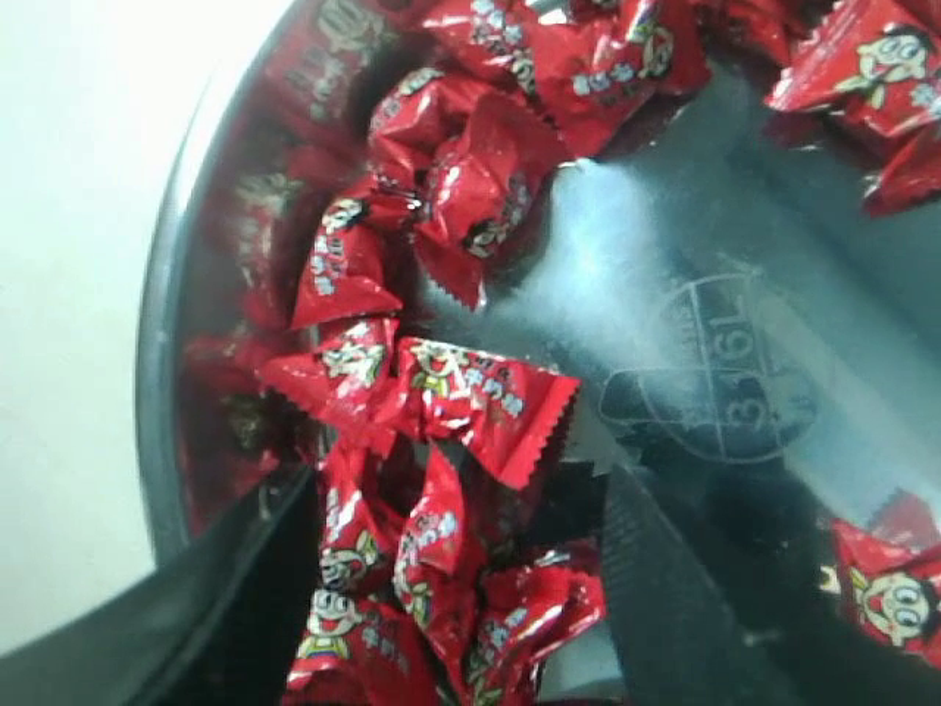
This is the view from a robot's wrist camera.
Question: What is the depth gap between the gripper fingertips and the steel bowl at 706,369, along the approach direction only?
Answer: 34 mm forward.

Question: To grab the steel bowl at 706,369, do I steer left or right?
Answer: Going by the photo, right.

